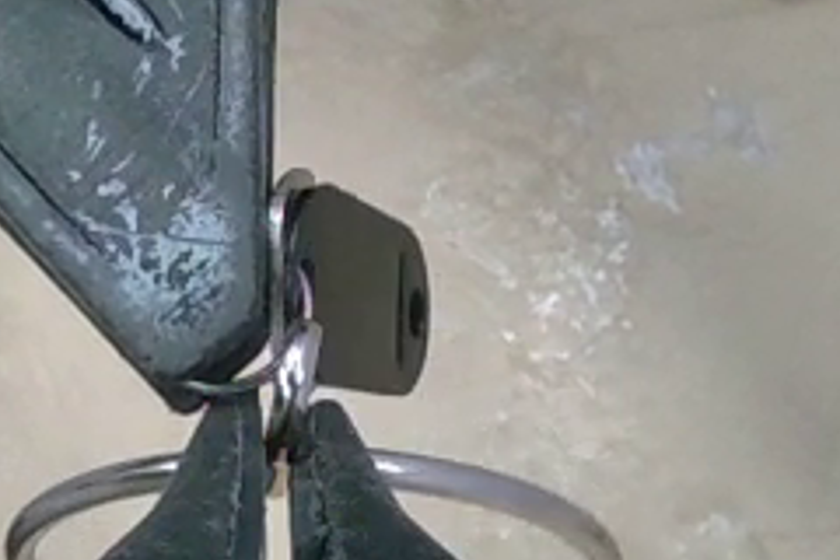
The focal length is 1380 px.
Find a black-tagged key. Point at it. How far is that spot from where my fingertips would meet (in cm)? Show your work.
Where the fingertips would meet: pixel (271, 423), depth ~ 15.0 cm
Black-tagged key: pixel (365, 267), depth ~ 16.2 cm
Forward = object depth - fingertip depth = 16.2 - 15.0 = 1.2 cm
Right of the fingertips ~ 1.1 cm
Down from the fingertips ~ -1.7 cm
Straight-line distance = sqrt(forward**2 + right**2 + down**2) = sqrt(1.2**2 + 1.1**2 + (-1.7)**2) = 2.4 cm
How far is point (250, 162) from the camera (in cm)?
13.9
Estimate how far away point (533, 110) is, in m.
0.527
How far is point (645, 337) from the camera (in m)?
0.475
